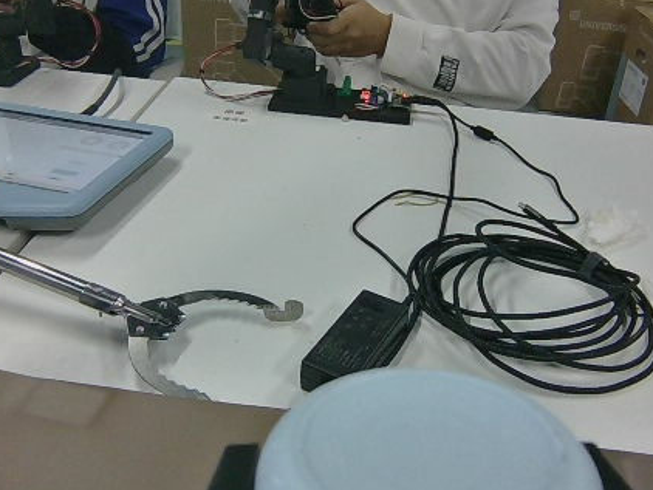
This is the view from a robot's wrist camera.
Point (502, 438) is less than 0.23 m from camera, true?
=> yes
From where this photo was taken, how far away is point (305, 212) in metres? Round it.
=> 0.77 m
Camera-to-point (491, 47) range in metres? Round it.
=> 1.19 m
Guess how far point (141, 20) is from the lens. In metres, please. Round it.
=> 1.30 m
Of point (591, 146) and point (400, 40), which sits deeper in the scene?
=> point (400, 40)
